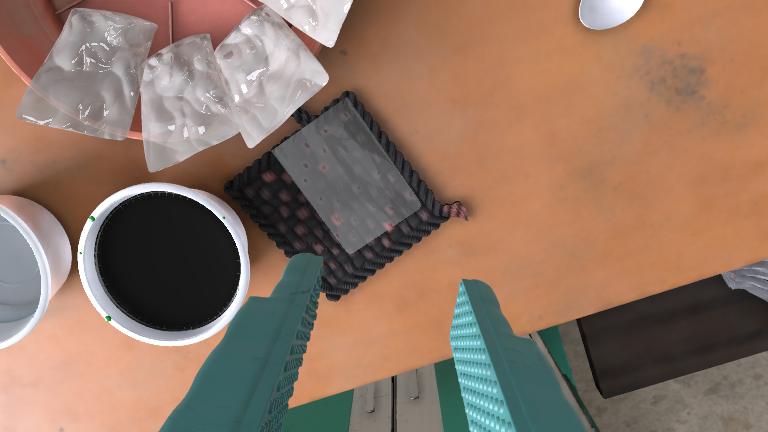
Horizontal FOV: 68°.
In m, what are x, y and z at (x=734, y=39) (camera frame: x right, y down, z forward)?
(0.252, -0.127, 0.411)

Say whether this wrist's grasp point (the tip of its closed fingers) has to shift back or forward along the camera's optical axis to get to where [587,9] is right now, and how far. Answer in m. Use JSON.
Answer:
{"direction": "forward", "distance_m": 0.197}

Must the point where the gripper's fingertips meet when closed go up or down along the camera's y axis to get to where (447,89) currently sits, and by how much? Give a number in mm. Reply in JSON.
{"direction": "up", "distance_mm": 123}

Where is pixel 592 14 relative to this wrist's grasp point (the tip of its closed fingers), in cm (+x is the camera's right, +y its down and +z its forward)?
(14.6, -17.2, 19.8)

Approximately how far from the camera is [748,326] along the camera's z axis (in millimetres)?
786

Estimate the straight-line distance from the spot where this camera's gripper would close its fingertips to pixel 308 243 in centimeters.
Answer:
24.9

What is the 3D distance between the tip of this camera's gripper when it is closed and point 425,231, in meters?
0.240

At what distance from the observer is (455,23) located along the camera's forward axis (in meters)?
0.411

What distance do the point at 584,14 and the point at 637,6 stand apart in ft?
0.121

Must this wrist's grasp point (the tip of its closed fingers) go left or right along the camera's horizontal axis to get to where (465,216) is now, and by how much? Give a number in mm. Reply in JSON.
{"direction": "right", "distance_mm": 61}

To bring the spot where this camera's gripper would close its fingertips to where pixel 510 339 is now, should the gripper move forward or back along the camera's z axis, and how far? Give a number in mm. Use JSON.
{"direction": "back", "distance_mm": 49}

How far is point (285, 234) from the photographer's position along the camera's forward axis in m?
0.446

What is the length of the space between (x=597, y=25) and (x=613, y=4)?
0.020m

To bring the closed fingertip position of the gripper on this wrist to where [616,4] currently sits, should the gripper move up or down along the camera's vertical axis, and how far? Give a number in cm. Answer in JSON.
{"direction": "up", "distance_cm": 17.9}

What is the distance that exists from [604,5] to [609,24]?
0.048 feet

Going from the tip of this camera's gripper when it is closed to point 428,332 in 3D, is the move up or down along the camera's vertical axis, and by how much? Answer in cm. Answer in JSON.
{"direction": "down", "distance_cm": 6.6}

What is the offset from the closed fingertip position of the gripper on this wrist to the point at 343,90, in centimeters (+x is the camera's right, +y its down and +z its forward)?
(-3.1, -12.2, 21.7)

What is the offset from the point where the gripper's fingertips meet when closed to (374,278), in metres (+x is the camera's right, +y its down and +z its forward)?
(-0.009, 0.020, 0.252)

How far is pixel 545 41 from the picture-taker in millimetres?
413

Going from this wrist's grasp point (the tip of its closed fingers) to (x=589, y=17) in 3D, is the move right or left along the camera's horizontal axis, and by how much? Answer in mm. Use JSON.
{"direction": "right", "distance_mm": 143}
